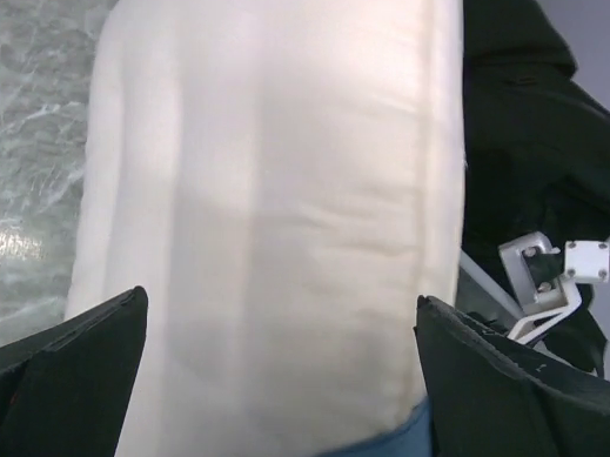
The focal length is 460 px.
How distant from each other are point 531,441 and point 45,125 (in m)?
0.407

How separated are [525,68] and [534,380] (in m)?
0.441

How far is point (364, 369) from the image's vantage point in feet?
0.593

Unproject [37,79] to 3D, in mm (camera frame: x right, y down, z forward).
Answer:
(-218, -121, 374)

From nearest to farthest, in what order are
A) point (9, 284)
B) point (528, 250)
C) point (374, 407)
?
point (374, 407) → point (528, 250) → point (9, 284)

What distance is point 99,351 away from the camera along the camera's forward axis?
0.365 feet

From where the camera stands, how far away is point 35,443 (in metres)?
0.085

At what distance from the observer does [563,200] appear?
1.422ft

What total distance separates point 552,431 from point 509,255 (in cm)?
19.0

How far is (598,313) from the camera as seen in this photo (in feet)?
2.086

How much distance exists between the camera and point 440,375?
0.124m

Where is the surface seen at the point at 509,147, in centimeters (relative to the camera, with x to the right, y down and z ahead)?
(16.4, -6.5, 37.1)

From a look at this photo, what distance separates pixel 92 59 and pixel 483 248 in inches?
15.57

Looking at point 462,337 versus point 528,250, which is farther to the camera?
point 528,250

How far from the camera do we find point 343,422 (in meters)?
0.179

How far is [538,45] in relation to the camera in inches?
18.02

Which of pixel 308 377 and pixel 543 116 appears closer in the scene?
pixel 308 377
